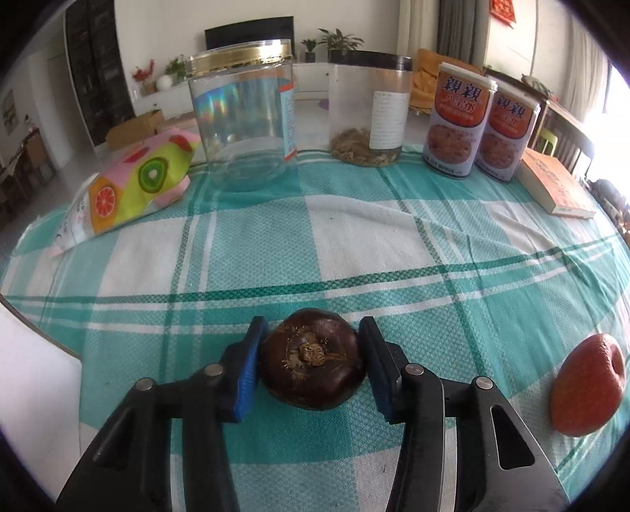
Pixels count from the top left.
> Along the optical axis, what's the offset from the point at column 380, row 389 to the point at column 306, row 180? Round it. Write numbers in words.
Thirteen centimetres.
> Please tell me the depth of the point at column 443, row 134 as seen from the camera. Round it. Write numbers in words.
Twenty centimetres.
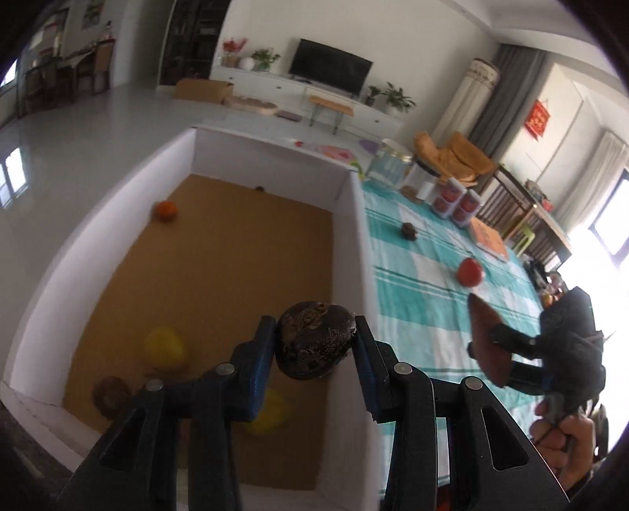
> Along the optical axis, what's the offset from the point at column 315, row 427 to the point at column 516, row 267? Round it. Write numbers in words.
Forty-nine centimetres.
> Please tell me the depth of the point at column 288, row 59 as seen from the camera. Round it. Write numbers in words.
Two hundred nine centimetres.
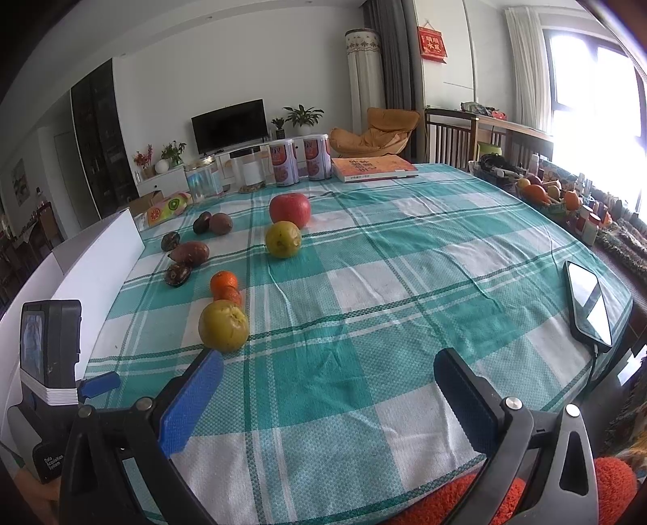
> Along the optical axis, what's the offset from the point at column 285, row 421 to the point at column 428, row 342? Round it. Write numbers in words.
Four centimetres.
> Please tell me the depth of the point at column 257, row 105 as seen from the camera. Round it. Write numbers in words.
Two hundred twenty-eight centimetres.
